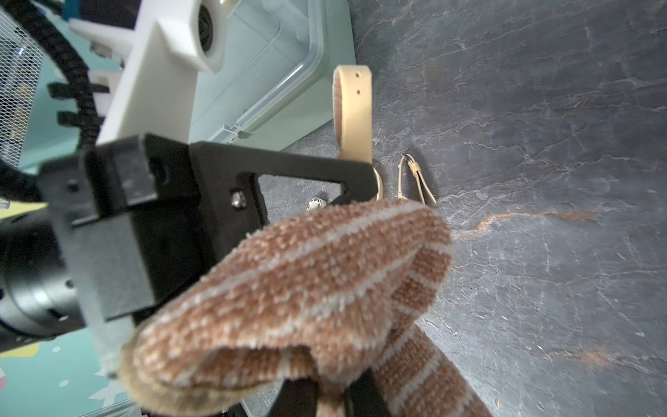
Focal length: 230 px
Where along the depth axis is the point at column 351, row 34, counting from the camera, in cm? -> 37.8
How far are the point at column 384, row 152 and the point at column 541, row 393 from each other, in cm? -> 26.4
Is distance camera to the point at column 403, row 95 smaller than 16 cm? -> no
